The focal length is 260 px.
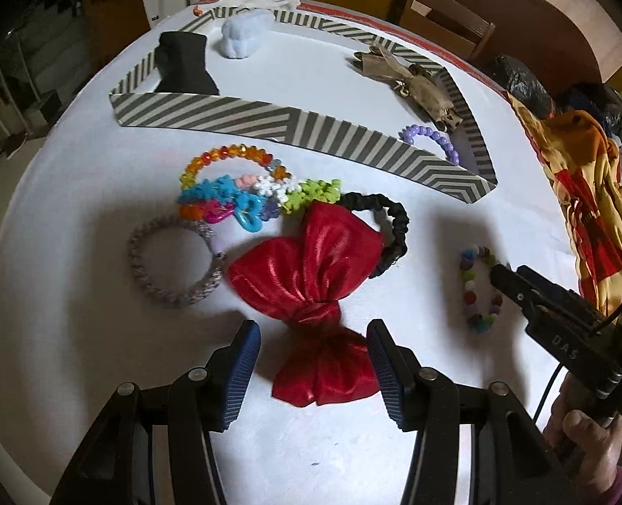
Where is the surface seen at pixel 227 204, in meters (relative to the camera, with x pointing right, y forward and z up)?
(-0.048, 0.140, 0.028)

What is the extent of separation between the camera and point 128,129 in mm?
151

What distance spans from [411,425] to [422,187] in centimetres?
18.3

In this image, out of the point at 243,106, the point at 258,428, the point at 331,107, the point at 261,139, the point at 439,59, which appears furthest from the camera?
the point at 439,59

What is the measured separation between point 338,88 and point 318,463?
306mm

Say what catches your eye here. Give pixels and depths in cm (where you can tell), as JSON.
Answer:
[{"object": "pale blue fluffy scrunchie", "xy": [244, 36]}, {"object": "black band", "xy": [390, 230]}, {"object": "black pouch", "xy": [186, 65], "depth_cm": 14.2}, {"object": "grey beaded bracelet", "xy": [173, 268]}, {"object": "red satin bow", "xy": [310, 280], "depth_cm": 12.4}]

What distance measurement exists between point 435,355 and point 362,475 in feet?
0.313

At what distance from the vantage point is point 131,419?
47mm

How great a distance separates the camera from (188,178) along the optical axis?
5.75 inches

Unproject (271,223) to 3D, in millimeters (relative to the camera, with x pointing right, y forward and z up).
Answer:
(-24, 151, 18)

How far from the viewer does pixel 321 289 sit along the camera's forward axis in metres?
0.127

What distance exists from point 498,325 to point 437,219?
0.110 metres

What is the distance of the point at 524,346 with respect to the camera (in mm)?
173

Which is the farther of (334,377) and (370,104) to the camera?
(370,104)

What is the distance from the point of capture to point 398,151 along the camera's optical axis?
163 millimetres

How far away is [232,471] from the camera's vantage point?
0.321 ft

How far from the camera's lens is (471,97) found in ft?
1.052

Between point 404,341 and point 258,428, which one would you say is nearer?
point 258,428
